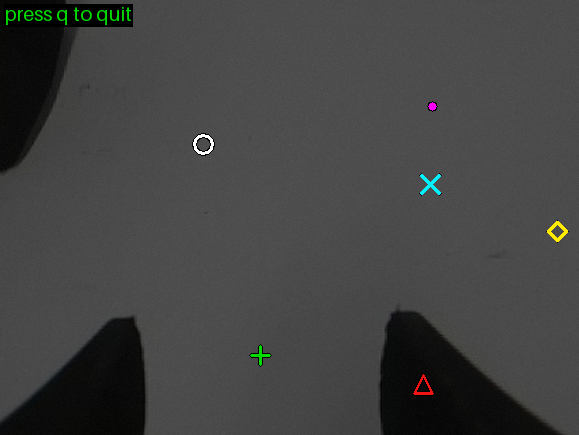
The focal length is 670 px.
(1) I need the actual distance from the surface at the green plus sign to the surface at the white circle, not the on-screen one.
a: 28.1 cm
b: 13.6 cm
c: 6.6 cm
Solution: b
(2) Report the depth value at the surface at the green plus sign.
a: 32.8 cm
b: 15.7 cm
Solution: a
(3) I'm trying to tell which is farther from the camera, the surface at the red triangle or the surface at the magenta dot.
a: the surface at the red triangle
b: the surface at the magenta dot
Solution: b
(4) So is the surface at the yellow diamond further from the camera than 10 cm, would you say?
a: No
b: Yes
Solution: b
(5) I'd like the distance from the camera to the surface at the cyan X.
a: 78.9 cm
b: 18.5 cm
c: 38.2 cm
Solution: c
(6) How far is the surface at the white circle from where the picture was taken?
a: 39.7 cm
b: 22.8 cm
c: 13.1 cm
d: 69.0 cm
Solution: a
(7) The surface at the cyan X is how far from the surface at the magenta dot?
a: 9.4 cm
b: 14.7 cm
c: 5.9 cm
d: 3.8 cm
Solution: c
